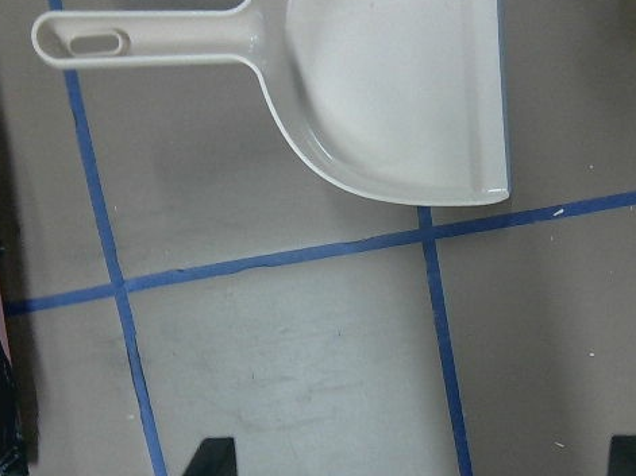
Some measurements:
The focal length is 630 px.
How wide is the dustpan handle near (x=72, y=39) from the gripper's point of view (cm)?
2.9 centimetres

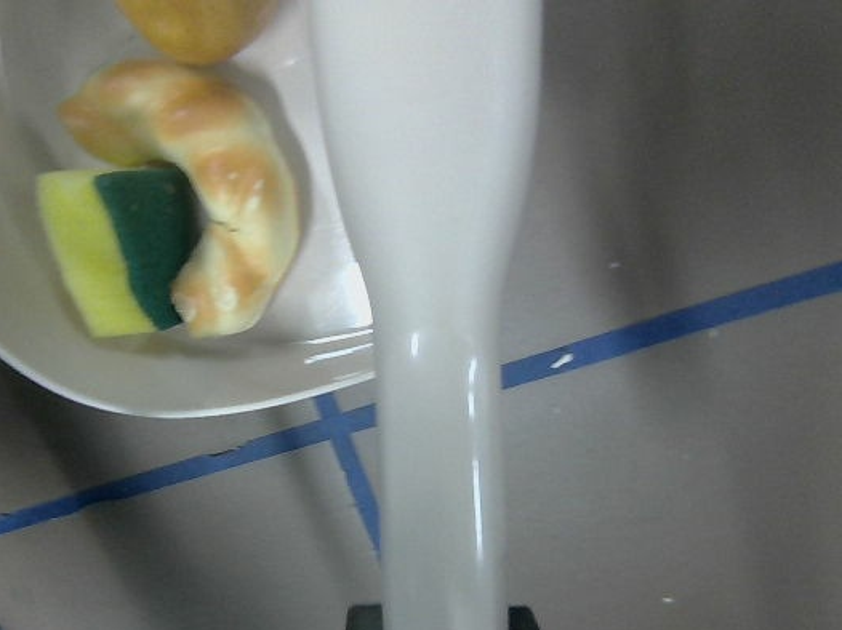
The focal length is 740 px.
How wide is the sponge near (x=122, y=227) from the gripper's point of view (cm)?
4.9 centimetres

